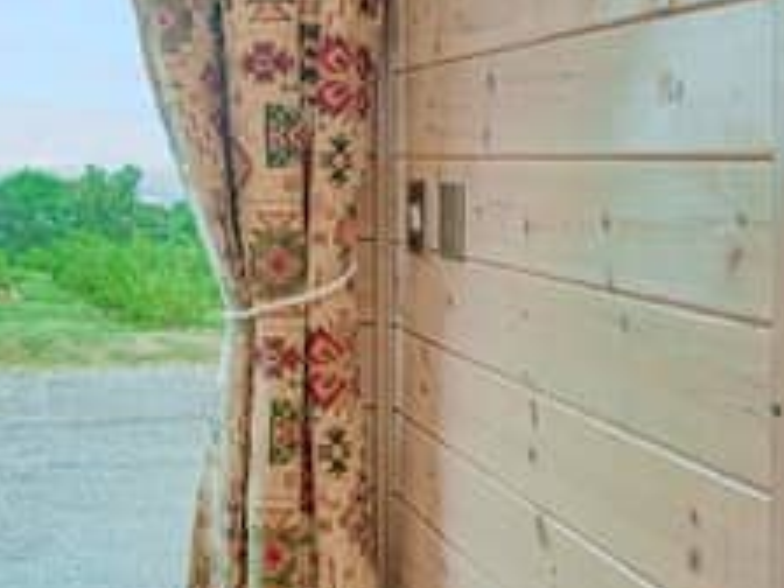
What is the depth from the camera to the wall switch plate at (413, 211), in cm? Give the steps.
Edges: (415, 178), (414, 253)
True span parallel to the image plane ≈ 11.1 cm
Span in pixels = √((415 - 414)² + (253 - 178)²) = 75 px
Focal length ≈ 1350 px
Distance = focal length × true span / span in pixels = 1350 × 11.1 / 75 = 199.8 cm
